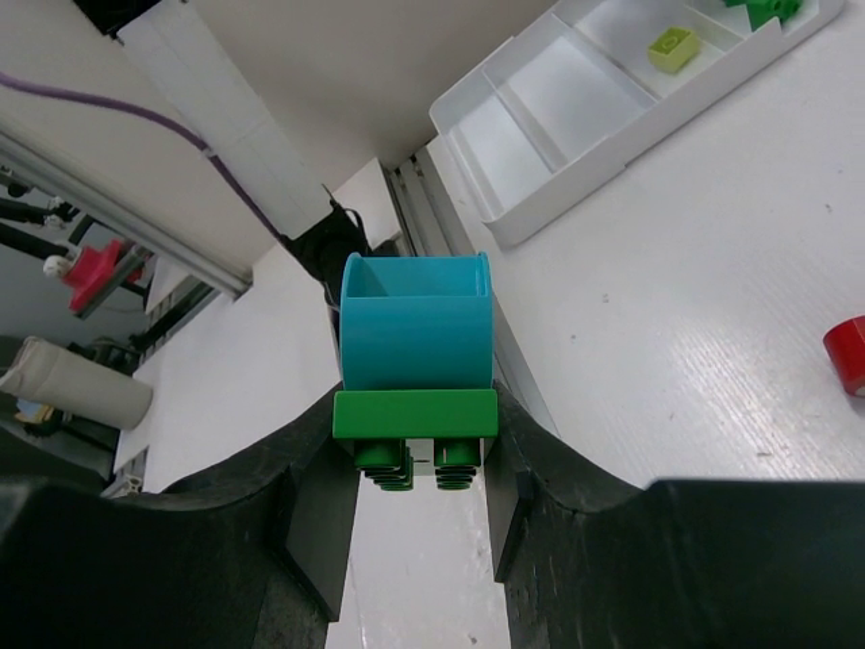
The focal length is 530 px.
- Which one is closer to the lens, the small dark green plastic brick at column 388, row 413 or the white tray at column 569, row 100, in this image?
- the small dark green plastic brick
- How long is the small dark green plastic brick at column 388, row 413 at its longest point? Use inches.
- roughly 1.2 inches
